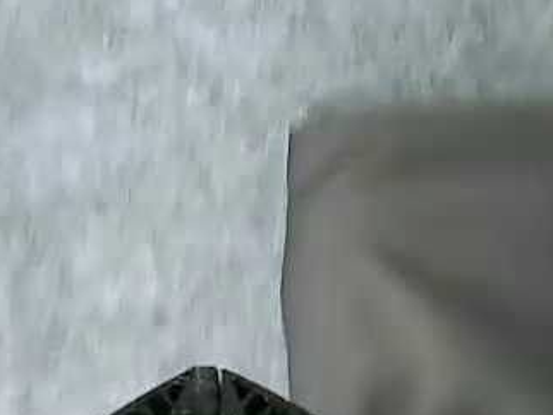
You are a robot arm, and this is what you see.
range to the surface at (299, 95) (inches)	7.8
depth to the surface at (251, 275) (inches)	8.1
the surface at (160, 114) depth (inches)	7.8
distance from the surface at (251, 275) to the surface at (246, 28) (inches)	2.5
depth reading for the surface at (249, 338) (inches)	8.2
the surface at (193, 155) camera distance (inches)	7.9
